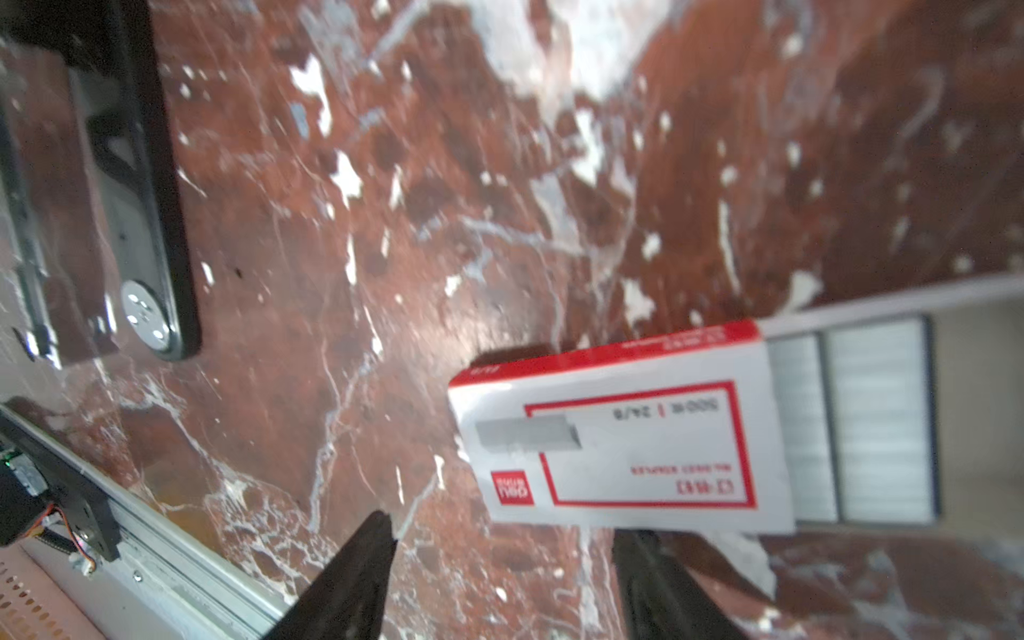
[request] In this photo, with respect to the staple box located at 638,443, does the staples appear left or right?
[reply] right
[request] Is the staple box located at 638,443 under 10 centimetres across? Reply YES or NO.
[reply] YES
